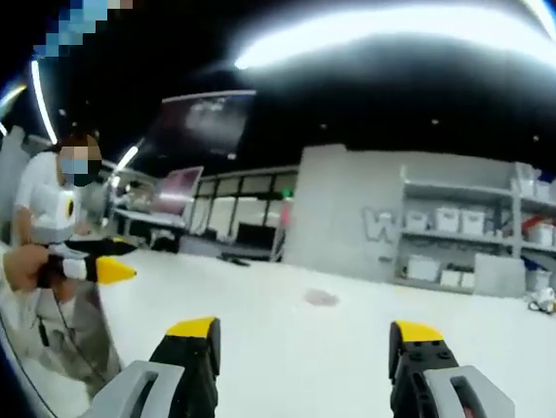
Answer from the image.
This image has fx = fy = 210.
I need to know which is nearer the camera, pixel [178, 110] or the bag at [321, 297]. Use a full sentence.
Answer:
Between pixel [178, 110] and the bag at [321, 297], the lens is nearest to the bag at [321, 297].
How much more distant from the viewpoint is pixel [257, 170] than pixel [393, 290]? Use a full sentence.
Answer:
Along the optical axis, pixel [257, 170] lies beyond pixel [393, 290] by 3.9 m.
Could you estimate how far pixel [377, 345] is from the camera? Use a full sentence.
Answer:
From where the picture was taken, pixel [377, 345] is about 0.2 m away.
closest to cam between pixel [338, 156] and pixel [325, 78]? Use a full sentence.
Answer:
Weighing pixel [338, 156] against pixel [325, 78] for camera distance, the nearer is pixel [325, 78].
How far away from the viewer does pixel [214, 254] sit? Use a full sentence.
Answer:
From the viewpoint of this photo, pixel [214, 254] is 2.5 m away.
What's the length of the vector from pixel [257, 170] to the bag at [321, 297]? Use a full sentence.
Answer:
The bag at [321, 297] lies at a distance from pixel [257, 170] of about 4.5 m.
